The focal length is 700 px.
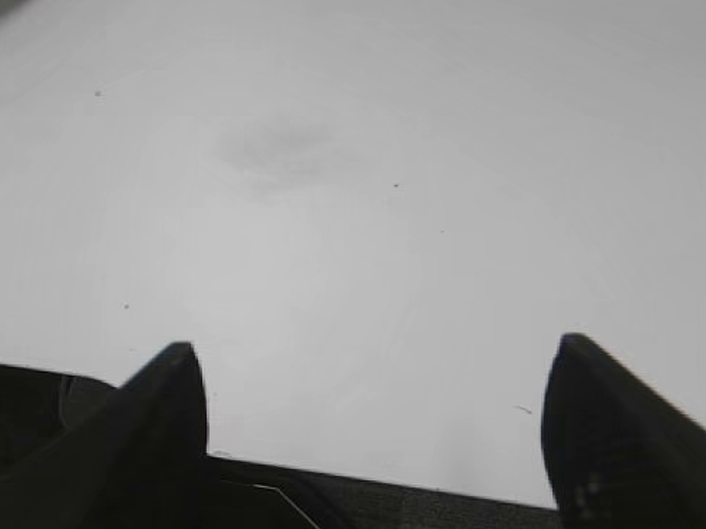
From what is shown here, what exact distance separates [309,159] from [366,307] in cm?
6.9

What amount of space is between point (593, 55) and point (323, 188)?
0.424 feet

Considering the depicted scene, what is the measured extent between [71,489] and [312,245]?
0.709ft

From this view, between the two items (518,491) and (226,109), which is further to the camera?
(226,109)

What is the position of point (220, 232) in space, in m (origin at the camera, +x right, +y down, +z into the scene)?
(-0.055, -0.013, 0.297)

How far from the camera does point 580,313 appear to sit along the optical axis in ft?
0.891

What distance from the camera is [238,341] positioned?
0.285m

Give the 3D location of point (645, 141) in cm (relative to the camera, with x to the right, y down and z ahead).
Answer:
(12.0, -5.1, 28.6)

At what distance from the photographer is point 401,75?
30.6 cm

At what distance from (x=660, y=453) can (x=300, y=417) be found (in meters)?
0.203

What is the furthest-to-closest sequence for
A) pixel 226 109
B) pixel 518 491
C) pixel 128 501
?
pixel 226 109 > pixel 518 491 > pixel 128 501

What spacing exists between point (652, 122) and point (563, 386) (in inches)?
8.39

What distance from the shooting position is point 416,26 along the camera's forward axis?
1.019 feet

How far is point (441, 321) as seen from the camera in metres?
0.277

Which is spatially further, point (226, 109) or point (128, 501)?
point (226, 109)

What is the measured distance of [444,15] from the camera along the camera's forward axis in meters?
0.310

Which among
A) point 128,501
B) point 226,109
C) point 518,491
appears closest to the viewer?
point 128,501

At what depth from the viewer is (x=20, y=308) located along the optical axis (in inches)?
11.78

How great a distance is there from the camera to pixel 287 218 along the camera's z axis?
29.5 cm

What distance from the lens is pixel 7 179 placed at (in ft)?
1.032

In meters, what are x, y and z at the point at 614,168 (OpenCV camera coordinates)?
(0.107, -0.039, 0.284)

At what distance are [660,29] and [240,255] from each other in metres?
0.204

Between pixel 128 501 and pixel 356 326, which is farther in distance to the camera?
pixel 356 326
